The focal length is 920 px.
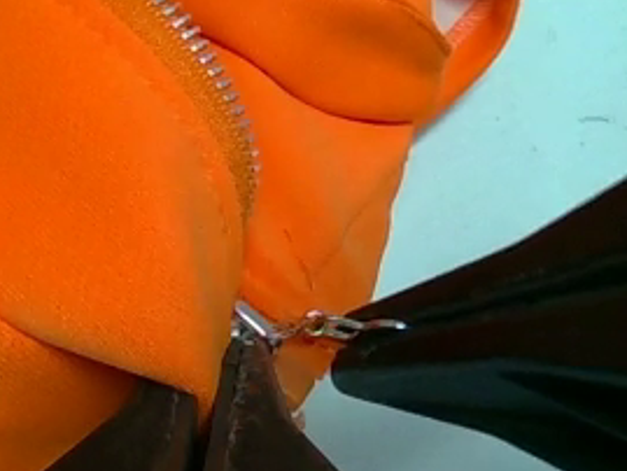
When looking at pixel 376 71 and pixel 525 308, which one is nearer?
pixel 525 308

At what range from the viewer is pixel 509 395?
15.5cm

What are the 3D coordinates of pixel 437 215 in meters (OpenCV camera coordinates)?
(0.048, -0.008, 0.368)

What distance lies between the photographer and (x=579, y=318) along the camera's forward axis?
0.13m

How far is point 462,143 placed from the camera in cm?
37.7

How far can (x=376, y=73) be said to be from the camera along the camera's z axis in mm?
256

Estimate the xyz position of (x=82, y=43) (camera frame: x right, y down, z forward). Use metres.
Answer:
(-0.037, -0.031, 0.145)

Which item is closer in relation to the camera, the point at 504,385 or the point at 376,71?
the point at 504,385

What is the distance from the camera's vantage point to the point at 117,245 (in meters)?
0.13

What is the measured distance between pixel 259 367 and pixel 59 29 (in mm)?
64

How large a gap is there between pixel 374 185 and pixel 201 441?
6.43 inches

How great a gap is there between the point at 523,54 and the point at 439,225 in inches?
3.37

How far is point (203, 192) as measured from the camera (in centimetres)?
13.8

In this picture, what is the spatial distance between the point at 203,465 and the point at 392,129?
18.7cm

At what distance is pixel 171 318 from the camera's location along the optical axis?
0.412ft

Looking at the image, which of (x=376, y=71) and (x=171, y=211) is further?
(x=376, y=71)

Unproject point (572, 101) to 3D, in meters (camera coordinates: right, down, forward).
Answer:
(0.110, -0.057, 0.401)

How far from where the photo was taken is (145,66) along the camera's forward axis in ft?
0.47

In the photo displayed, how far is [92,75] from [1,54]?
0.02 m

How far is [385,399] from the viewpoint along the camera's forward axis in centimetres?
17.2
